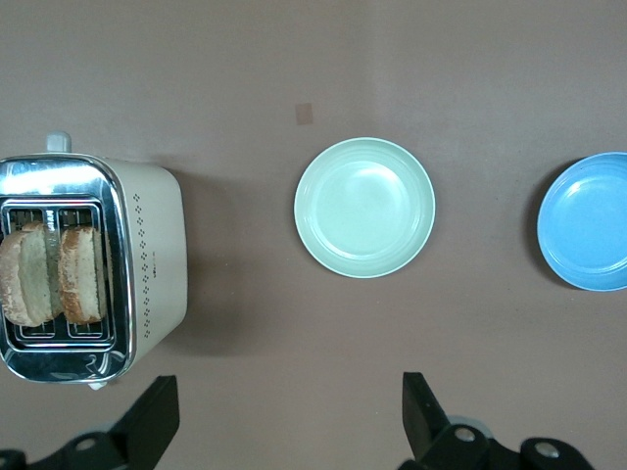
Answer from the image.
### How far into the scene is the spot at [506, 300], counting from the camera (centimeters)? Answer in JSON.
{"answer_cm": 57.0}

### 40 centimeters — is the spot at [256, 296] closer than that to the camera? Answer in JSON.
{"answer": false}

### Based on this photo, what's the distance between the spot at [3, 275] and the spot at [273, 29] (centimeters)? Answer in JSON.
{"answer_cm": 44.3}

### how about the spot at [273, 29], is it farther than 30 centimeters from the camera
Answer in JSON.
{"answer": true}

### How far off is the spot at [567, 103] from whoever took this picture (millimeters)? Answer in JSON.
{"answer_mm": 534}

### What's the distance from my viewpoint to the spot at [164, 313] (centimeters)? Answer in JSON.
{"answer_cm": 48.1}

